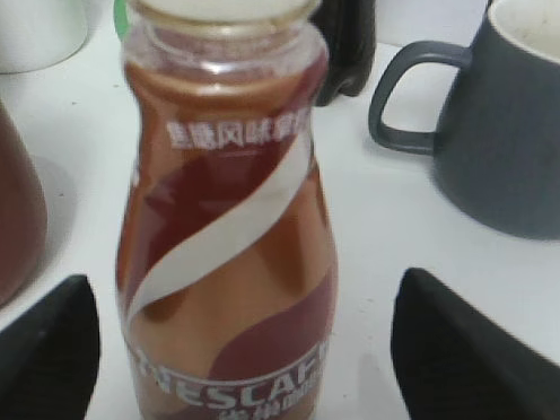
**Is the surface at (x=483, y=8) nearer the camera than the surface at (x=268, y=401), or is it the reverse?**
Comparing the surface at (x=483, y=8) with the surface at (x=268, y=401), the nearer to the camera is the surface at (x=268, y=401).

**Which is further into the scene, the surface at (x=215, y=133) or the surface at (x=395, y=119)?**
Depth comparison of the surface at (x=215, y=133) and the surface at (x=395, y=119): the farther is the surface at (x=395, y=119).

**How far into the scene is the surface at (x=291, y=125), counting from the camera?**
The z-distance from the camera to the surface at (x=291, y=125) is 0.095 metres.

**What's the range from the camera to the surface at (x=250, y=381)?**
From the lens, the surface at (x=250, y=381) is about 0.123 metres away.

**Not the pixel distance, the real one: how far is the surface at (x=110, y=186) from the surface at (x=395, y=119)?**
The actual distance between the surface at (x=110, y=186) and the surface at (x=395, y=119) is close to 0.161 metres.

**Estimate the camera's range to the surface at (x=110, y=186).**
Relative to the camera, the surface at (x=110, y=186) sits at a depth of 0.258 metres.

